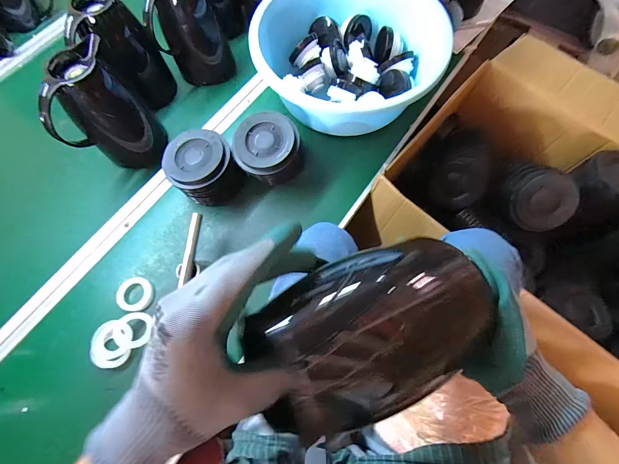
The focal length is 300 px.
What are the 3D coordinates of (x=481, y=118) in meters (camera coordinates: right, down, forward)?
(0.439, -0.290, 0.777)

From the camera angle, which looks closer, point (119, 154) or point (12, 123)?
point (119, 154)

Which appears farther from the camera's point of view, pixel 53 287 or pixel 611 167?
pixel 611 167

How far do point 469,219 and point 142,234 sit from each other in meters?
0.70

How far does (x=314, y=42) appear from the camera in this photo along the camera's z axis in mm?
668

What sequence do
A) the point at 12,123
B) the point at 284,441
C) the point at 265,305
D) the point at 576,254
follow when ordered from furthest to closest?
the point at 12,123 > the point at 576,254 > the point at 284,441 > the point at 265,305

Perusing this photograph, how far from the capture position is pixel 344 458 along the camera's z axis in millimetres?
410

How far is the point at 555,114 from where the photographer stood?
681 millimetres

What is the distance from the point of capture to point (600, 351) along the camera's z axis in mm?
468

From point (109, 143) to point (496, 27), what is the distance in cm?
140.6

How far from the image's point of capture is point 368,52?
2.163 feet

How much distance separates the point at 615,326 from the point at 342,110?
25.94 inches

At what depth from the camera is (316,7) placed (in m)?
0.68

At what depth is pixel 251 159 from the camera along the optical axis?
0.55 meters

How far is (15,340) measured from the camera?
20.72 inches

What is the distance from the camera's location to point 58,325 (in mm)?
549

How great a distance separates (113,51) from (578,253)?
3.422 ft

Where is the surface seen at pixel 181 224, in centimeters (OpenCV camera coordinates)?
(-24.9, -1.4, 59.4)

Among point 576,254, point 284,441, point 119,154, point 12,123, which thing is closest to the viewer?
point 284,441

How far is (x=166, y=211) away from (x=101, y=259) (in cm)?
14.9

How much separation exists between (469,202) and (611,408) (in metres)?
0.42

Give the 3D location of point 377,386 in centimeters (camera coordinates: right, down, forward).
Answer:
(4.9, 11.1, 21.9)

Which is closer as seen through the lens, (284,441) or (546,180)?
(284,441)
